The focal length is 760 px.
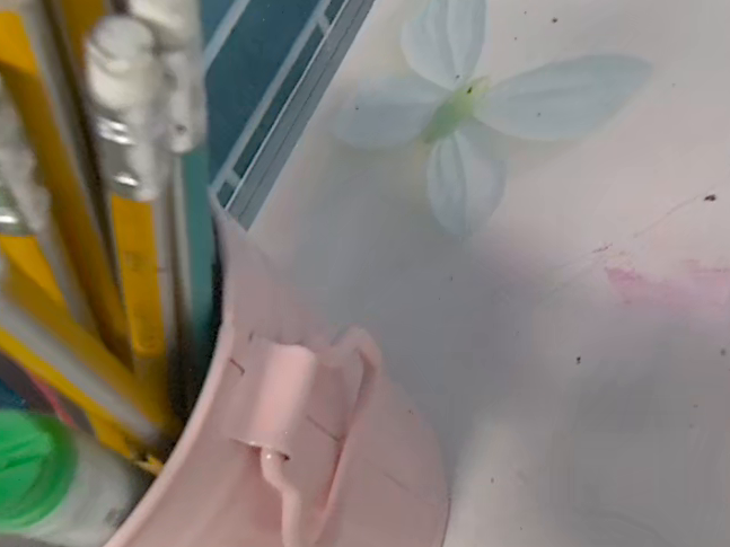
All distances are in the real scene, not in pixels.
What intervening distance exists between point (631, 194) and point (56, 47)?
0.192 m

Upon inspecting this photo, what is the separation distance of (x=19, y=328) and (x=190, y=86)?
31mm

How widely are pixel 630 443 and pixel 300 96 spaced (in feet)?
0.662

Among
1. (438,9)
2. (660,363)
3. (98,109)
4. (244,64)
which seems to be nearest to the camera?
(98,109)

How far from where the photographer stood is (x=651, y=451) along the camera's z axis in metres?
0.200

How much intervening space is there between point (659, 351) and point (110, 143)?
0.172 metres

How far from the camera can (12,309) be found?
3.19 inches

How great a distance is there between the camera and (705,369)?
0.668 ft

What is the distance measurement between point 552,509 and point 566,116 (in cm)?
12.8

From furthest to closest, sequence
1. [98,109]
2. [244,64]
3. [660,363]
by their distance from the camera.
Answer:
[244,64]
[660,363]
[98,109]

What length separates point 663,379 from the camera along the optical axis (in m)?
0.207

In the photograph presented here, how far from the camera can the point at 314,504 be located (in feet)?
0.486

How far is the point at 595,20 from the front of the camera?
27.7 cm

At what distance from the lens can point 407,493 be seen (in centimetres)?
19.4

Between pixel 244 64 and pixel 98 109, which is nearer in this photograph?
pixel 98 109

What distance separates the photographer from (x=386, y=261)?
0.266 metres

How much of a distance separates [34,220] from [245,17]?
0.298 metres

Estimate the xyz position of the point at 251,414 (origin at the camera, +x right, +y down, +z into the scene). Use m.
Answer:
(-0.018, 0.022, 0.128)

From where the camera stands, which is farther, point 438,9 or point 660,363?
point 438,9

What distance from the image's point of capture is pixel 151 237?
0.330 ft

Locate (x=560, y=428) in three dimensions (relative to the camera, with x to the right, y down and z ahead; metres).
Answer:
(0.058, 0.043, 0.214)

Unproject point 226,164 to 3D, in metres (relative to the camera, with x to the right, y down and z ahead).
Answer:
(-0.065, -0.048, 0.381)
